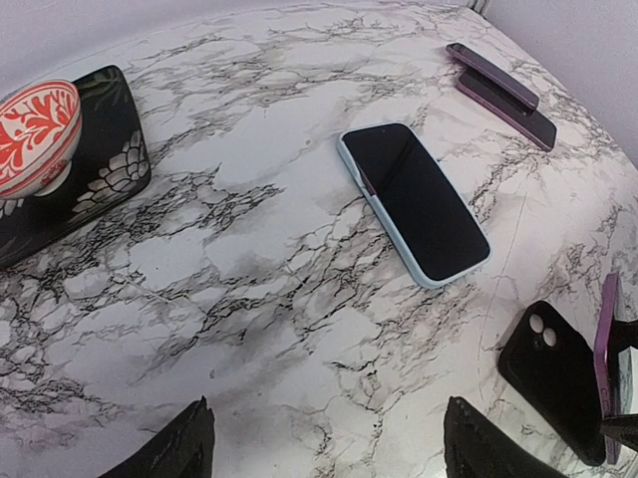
Give the straight-line distance between the black phone case at (550, 376) and the tool tip.
1: 36.0 centimetres 2: 21.3 centimetres 3: 12.6 centimetres
=> 2
what in-plane offset gets the end effector aligned with the black plate at (111, 149) in the wrist cam view
1: 18.5 centimetres to the left / 6.2 centimetres down 2: 18.5 centimetres to the left / 6.2 centimetres up 3: 18.5 centimetres to the right / 6.2 centimetres down 4: 18.5 centimetres to the right / 6.2 centimetres up
=> 2
Alignment to the light-blue cased phone at (418, 202), two components please: lateral and vertical.
1: 7.0 centimetres to the right / 1.2 centimetres up 2: 7.0 centimetres to the left / 1.2 centimetres up
=> 1
How far is the black plate at (111, 149) in front of your fingers, counting only the direction they point?
1: 12.7 centimetres 2: 42.0 centimetres 3: 28.2 centimetres 4: 19.0 centimetres
=> 4
How far into the scene is the light-blue cased phone at (418, 202), counting from the camera?
1: 112.4 centimetres 2: 53.3 centimetres 3: 25.3 centimetres 4: 12.0 centimetres
=> 3
